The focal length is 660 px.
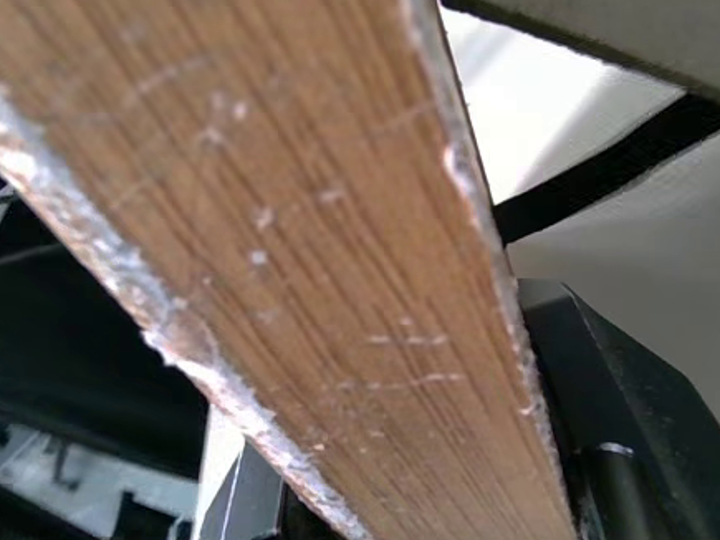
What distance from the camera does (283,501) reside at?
6.8 cm

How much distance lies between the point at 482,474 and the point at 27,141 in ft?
0.158

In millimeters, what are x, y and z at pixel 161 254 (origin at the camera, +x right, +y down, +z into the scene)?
(-17, -1, 57)

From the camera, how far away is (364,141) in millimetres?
51

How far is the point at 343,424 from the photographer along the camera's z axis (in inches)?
2.37

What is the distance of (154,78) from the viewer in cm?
4.7

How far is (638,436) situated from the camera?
0.061 metres

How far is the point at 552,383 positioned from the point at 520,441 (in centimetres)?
1.2

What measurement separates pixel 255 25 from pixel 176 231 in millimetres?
19

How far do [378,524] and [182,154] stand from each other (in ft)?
0.133

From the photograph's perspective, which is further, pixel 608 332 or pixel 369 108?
pixel 608 332

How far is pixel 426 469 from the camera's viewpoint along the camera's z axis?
0.060 meters

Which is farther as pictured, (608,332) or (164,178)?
(608,332)

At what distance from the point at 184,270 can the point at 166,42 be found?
0.066ft

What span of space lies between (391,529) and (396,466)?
0.010 m

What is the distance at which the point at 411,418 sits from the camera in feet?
0.195

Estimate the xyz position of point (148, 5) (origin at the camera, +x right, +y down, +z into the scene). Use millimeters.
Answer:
(-14, -18, 44)

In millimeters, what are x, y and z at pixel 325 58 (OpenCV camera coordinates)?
(-2, -15, 47)

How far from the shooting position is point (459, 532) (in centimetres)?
6.7

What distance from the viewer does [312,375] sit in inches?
2.44
